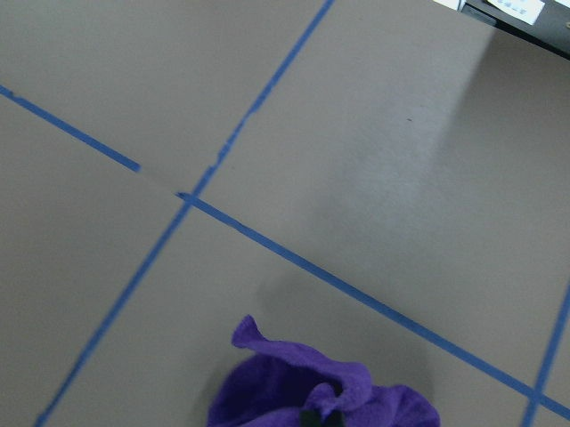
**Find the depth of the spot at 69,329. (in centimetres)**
The depth is 43.0 centimetres.

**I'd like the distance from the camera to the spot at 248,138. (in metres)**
Looks like 0.501 metres.

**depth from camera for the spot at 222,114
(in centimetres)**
51.3 centimetres, roughly.

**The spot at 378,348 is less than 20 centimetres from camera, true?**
No.

